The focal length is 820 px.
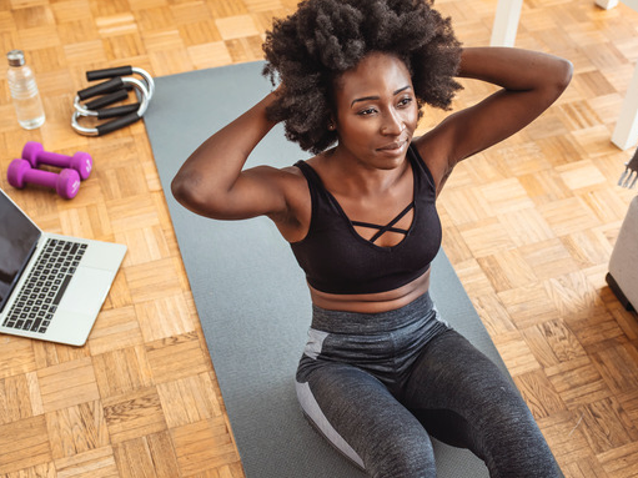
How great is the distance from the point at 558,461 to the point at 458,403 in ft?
1.61

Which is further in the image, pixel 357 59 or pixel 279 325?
pixel 279 325

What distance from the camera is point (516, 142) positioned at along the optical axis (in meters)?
2.53

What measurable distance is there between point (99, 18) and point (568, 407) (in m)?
2.07

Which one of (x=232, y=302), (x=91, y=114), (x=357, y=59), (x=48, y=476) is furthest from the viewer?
(x=91, y=114)

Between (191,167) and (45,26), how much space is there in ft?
6.00

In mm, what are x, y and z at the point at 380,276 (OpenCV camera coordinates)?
(111, 68, 1486)

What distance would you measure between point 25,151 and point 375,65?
139 cm

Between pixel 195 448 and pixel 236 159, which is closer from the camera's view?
pixel 236 159

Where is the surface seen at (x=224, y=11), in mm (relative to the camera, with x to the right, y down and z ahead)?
(-337, -811, 2980)

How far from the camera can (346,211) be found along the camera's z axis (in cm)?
145

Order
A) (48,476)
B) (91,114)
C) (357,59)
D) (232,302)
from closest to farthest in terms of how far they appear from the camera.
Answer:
(357,59), (48,476), (232,302), (91,114)

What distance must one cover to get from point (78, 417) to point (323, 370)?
670 millimetres

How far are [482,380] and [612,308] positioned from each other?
819 mm

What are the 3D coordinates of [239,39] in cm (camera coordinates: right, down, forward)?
(-27, -69, 286)

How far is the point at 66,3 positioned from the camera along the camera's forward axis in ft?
9.82

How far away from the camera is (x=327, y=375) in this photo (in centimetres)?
148

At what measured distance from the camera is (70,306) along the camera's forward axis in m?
2.07

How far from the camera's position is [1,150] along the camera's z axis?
8.12 feet

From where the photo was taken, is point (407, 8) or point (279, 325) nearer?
point (407, 8)

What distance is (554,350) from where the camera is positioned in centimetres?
198

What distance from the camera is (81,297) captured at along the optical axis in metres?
2.09

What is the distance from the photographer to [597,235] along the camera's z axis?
7.39 ft
